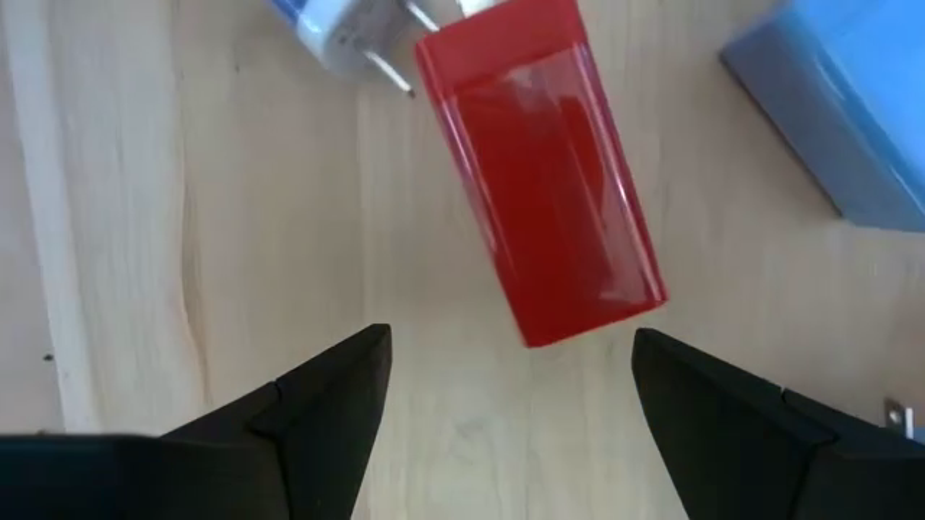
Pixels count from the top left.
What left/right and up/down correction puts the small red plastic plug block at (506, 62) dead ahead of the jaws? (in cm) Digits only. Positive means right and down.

-0.4, -6.0

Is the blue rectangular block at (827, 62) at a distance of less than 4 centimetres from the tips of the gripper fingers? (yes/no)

no

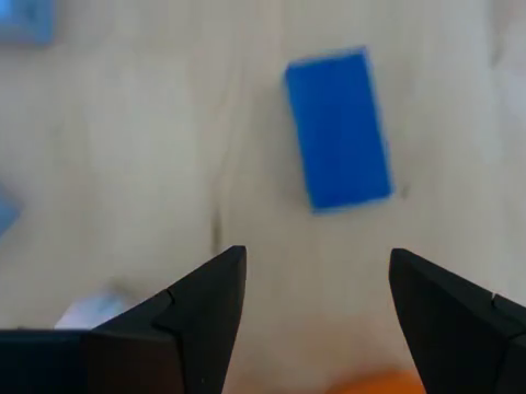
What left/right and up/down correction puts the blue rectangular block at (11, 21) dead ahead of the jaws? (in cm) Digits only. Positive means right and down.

-10.8, -7.3

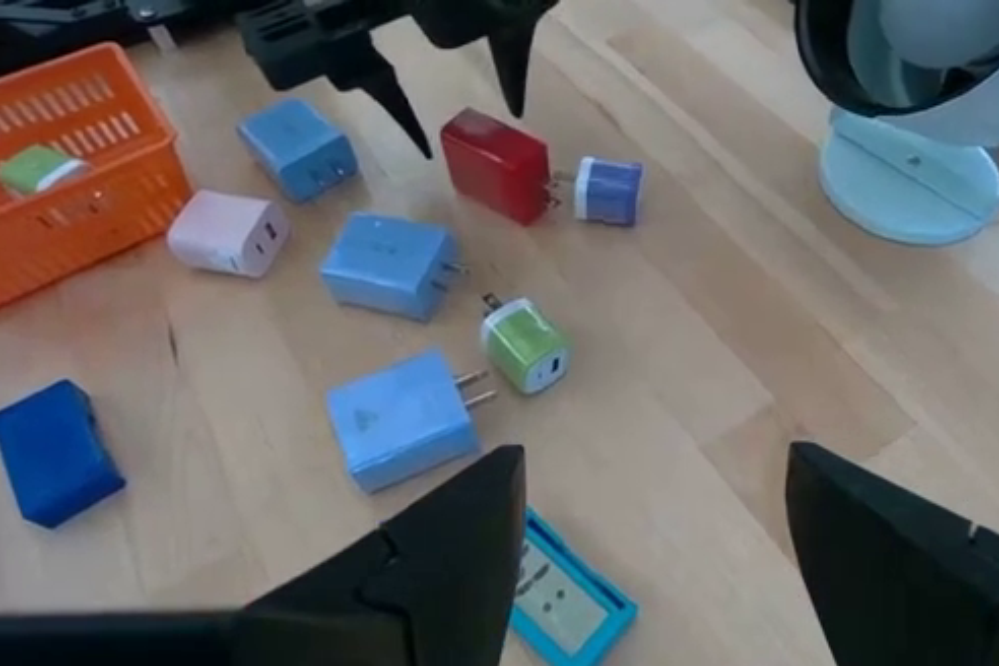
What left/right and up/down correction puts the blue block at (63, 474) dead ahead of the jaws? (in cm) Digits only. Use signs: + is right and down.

-24.5, +9.1

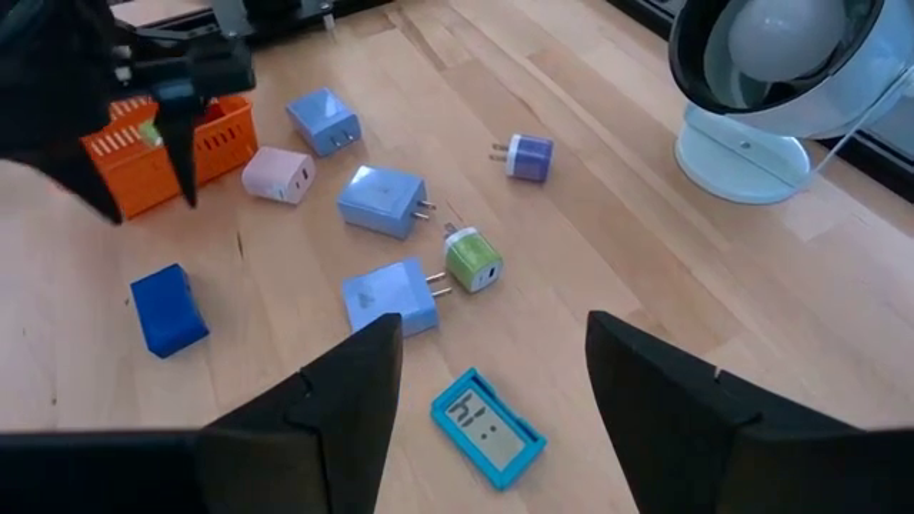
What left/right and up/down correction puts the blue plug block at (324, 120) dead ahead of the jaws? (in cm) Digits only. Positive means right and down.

-12.7, -2.2

